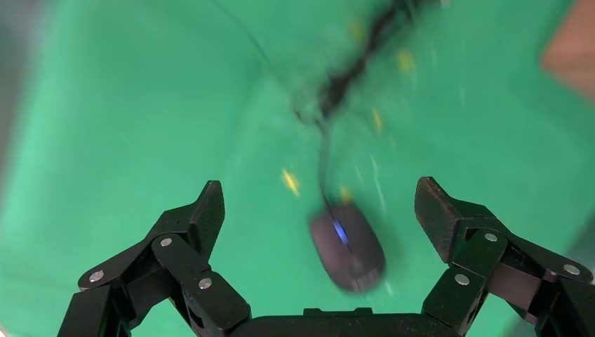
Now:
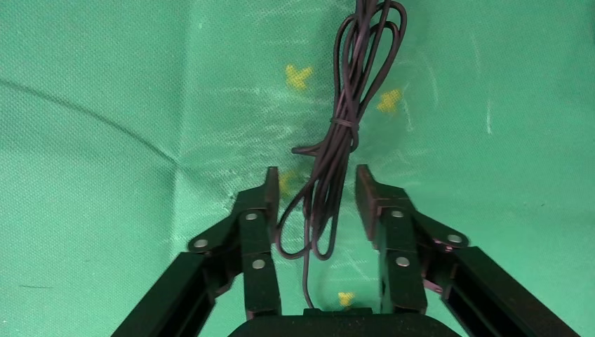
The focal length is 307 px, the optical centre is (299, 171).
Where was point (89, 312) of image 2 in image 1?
[171, 141]
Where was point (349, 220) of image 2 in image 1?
[358, 127]
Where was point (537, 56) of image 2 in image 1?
[500, 49]
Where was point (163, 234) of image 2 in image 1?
[238, 97]
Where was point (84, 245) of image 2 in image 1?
[186, 89]
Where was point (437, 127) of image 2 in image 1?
[429, 78]
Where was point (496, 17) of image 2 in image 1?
[480, 15]
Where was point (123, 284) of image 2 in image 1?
[200, 127]
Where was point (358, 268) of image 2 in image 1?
[355, 165]
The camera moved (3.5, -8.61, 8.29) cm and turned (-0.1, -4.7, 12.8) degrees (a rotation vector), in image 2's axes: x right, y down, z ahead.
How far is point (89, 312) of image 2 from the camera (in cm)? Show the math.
Same point in image 1: (171, 141)
Lens distortion: small
Without the rotation = (171, 141) rotated by (0.1, 4.7, -12.8) degrees = (196, 167)
Parallax in y = 167 - 312 = -145 px
Pixels from centre = 167 - 171 = -4 px
Depth = (focal length × move down - pixels from centre × move ahead) / parallax = (307 × (-8.61) - (-4) × 8.29) / (-145) = (-2643.27 - (-33.16)) / (-145) = -2610.11 / (-145) = 18.0 cm
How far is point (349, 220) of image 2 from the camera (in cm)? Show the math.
Same point in image 1: (358, 127)
Lens distortion: small
Without the rotation = (358, 127) rotated by (0.1, 4.7, -12.8) degrees = (373, 111)
Parallax in y = 111 - 220 = -109 px
Pixels from centre = 111 - 171 = -60 px
Depth = (focal length × move down - pixels from centre × move ahead) / parallax = (307 × (-8.61) - (-60) × 8.29) / (-109) = (-2643.27 - (-497.4)) / (-109) = -2145.87 / (-109) = 19.7 cm
